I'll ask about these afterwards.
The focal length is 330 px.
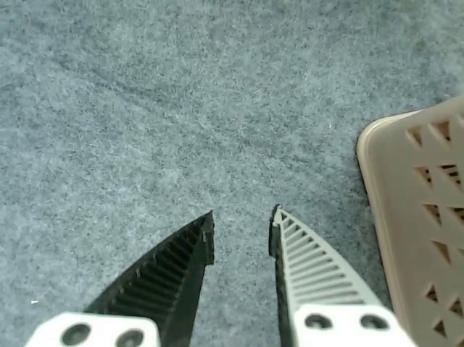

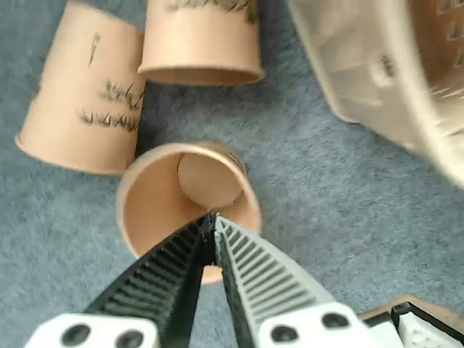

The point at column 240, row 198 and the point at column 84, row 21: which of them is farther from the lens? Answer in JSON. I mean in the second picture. {"result": "point at column 240, row 198"}
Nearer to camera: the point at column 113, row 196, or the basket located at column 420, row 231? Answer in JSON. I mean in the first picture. {"result": "basket located at column 420, row 231"}
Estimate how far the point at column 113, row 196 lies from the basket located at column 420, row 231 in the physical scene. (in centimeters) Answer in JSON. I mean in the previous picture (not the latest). {"result_cm": 14.6}
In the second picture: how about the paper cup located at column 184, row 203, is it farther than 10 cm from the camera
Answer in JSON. {"result": true}
